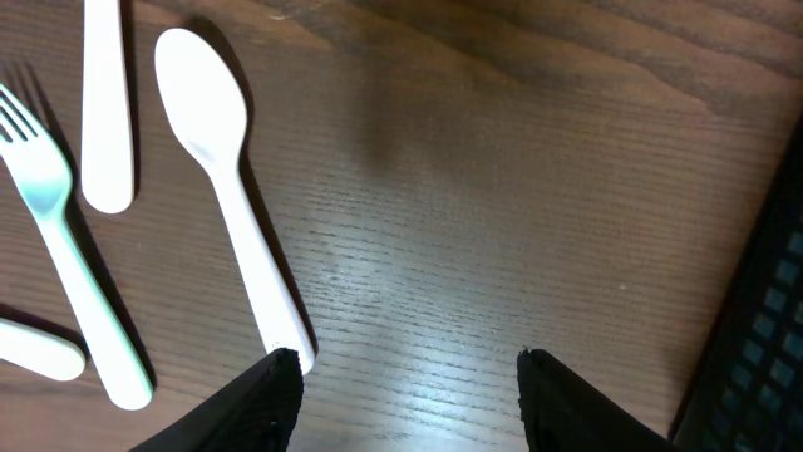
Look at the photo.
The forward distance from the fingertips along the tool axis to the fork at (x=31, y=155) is 0.101 metres.
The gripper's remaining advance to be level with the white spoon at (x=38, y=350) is 0.081 metres.
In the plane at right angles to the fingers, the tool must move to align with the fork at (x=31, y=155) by 0.162 metres to the left and 0.023 metres up.
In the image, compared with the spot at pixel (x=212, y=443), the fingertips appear higher.
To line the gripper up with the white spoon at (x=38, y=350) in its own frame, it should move 0.181 metres to the left and 0.071 metres down.
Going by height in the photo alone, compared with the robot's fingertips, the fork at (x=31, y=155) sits higher.
